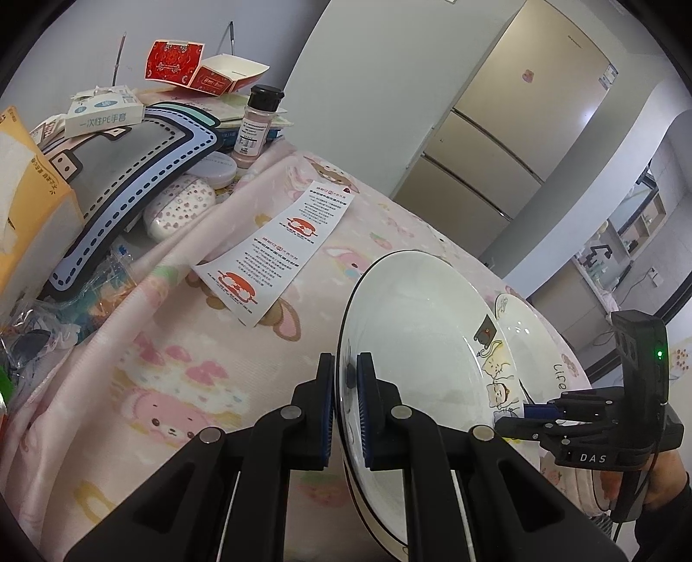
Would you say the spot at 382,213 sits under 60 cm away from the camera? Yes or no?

yes

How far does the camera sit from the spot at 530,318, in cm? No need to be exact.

Roughly 35 cm from the viewpoint.

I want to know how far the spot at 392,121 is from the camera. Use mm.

Close to 1355 mm.

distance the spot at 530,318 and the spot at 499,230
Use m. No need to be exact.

Roughly 0.92 m in a straight line.

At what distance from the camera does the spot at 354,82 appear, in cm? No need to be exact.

The spot at 354,82 sits about 123 cm away.

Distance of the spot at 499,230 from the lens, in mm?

Approximately 1089 mm.

